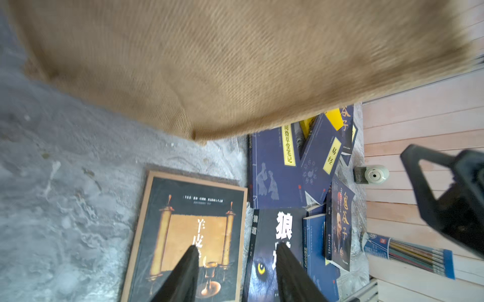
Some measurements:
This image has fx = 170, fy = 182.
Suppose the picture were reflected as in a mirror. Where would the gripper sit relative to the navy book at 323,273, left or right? right
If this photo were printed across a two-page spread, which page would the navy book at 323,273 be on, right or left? right
